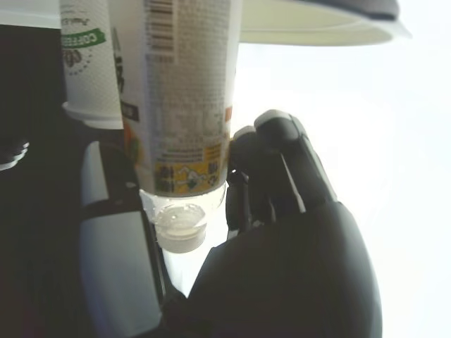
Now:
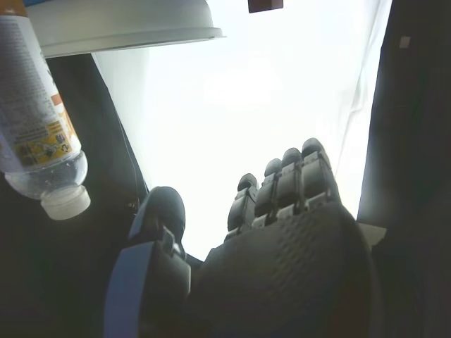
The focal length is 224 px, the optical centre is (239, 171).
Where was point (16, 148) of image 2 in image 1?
moved
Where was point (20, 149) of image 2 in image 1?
moved
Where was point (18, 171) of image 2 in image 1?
moved
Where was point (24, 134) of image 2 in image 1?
moved
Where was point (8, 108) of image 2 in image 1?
moved
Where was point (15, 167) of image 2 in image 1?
moved
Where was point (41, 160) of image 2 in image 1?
moved
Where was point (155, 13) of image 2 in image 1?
out of view
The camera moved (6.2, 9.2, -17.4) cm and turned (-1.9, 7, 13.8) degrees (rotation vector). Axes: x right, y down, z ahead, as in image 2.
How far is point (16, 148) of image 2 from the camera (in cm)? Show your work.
Match in image 1: it moved, so can't triangulate
Estimated depth ≈ 16.8 cm
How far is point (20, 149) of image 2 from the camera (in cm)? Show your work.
Match in image 1: it moved, so can't triangulate
Estimated depth ≈ 16.9 cm
